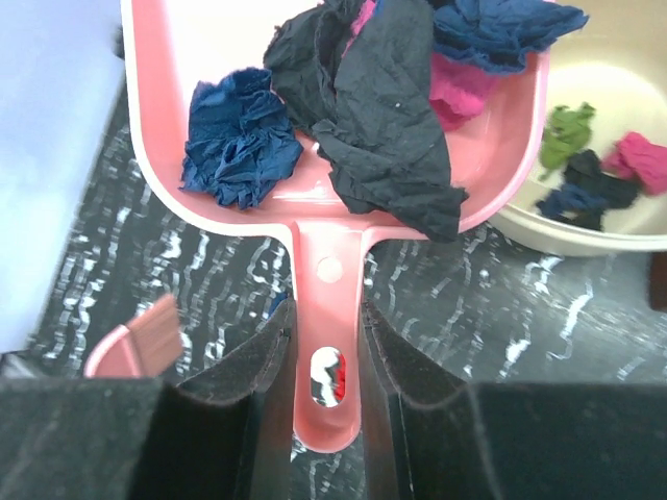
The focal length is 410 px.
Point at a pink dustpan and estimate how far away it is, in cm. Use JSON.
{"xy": [181, 44], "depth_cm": 15.1}
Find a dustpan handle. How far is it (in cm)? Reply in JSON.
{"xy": [329, 250], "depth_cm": 14.2}
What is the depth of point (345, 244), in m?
0.140
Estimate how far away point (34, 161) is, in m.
0.674
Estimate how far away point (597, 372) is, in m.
0.390
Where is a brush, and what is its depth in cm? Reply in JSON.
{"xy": [140, 348], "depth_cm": 46.0}
